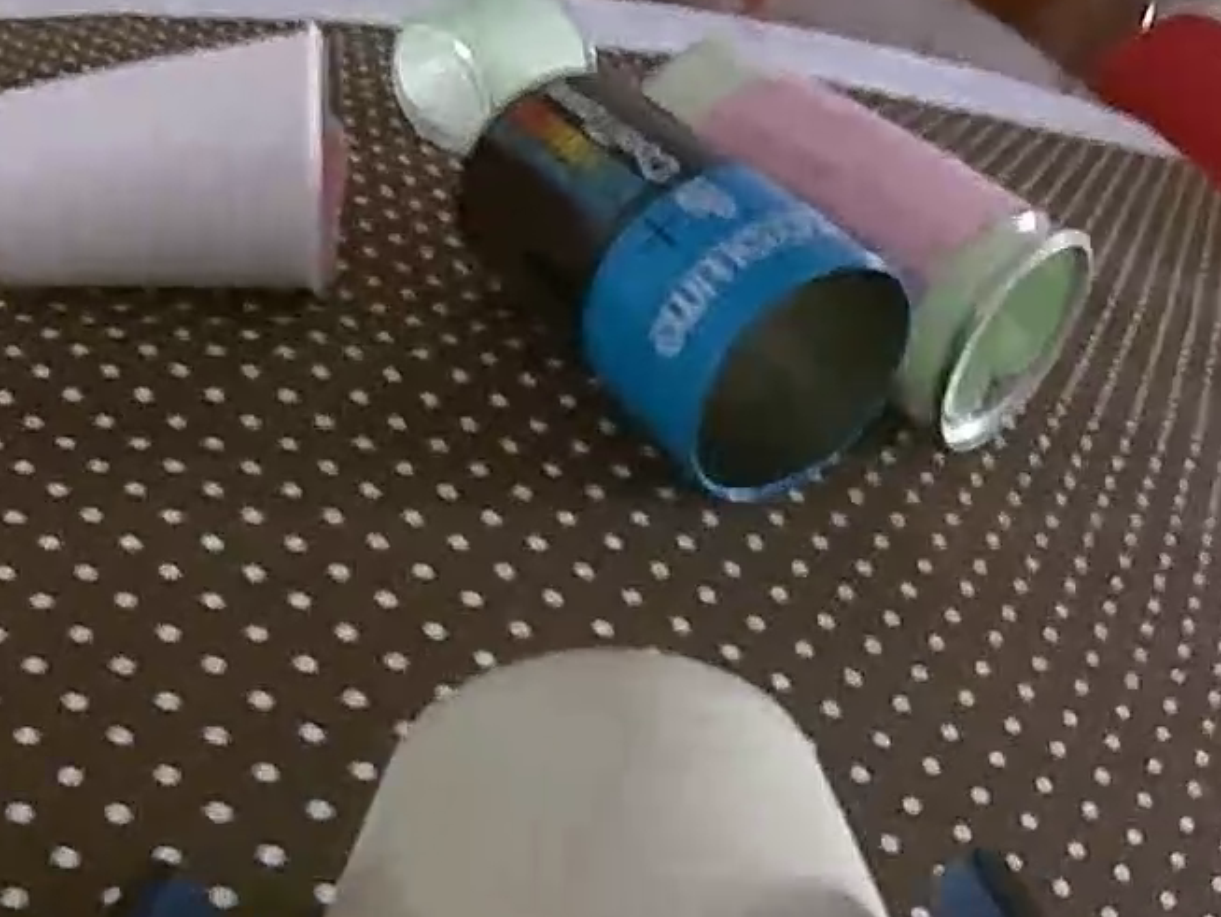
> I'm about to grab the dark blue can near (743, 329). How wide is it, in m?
0.059 m
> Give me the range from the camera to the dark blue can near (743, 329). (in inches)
9.2 in
